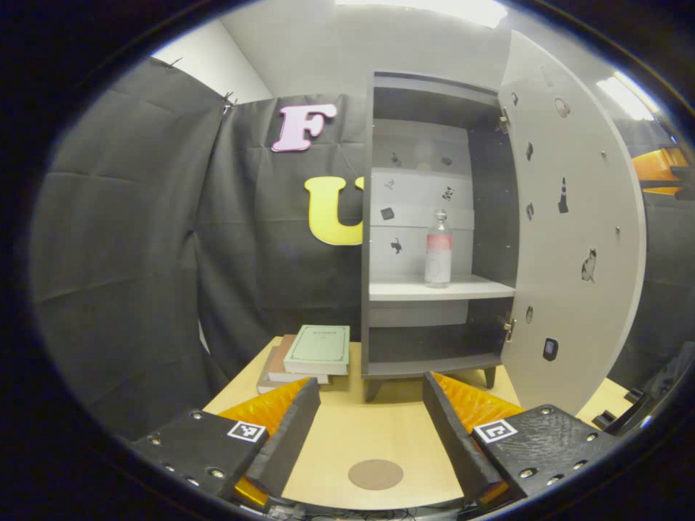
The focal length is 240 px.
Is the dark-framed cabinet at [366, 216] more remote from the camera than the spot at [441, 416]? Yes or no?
Yes
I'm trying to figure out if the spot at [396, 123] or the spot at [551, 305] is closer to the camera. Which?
The spot at [551, 305]
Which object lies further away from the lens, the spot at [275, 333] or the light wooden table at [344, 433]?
The spot at [275, 333]
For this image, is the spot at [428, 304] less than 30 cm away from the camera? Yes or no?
No
